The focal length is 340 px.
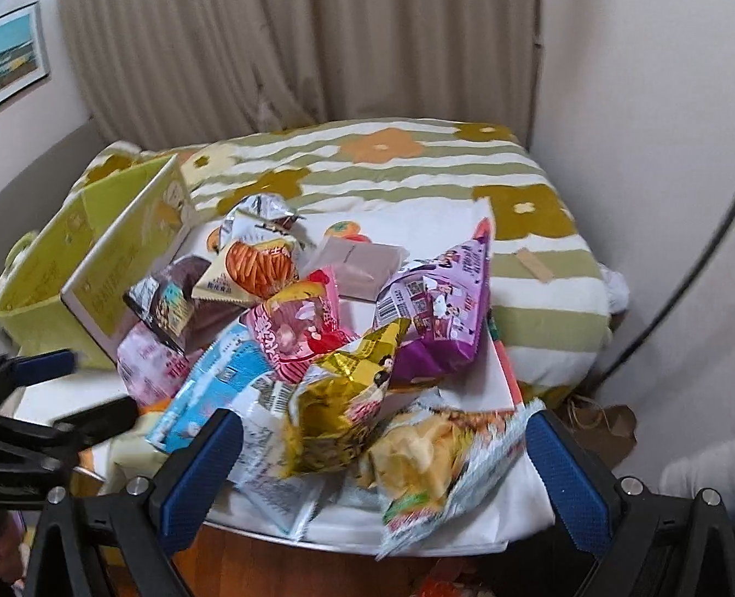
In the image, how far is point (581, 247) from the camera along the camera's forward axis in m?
0.582

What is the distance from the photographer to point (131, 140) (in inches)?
49.12

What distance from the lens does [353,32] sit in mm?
1017

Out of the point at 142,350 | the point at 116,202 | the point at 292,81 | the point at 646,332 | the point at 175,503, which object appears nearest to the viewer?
the point at 175,503

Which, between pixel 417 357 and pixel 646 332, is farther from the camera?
pixel 646 332

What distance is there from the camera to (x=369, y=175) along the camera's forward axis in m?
0.894

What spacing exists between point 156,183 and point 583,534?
503 mm

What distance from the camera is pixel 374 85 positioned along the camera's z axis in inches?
46.33

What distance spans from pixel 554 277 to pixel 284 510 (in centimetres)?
57.4

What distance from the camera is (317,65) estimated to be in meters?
1.113

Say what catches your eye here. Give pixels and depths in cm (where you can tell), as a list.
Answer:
- pink packet (299, 334): 25.0 cm
- gold packet (343, 416): 16.4 cm
- light blue packet (212, 388): 20.5 cm
- lime green box (86, 262)
- chip bag (436, 459): 15.3 cm
- white table (491, 525): 15.4 cm

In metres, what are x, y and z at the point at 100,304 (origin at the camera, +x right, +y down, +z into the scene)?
(-0.283, 0.001, 0.273)

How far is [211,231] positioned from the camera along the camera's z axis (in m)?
0.468

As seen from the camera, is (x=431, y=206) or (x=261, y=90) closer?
(x=431, y=206)

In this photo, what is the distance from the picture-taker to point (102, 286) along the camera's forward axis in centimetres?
27.5

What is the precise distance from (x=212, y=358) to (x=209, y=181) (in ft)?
3.285

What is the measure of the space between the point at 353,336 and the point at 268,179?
2.706 ft

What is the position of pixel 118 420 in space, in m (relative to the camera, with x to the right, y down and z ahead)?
(-0.195, 0.090, 0.195)
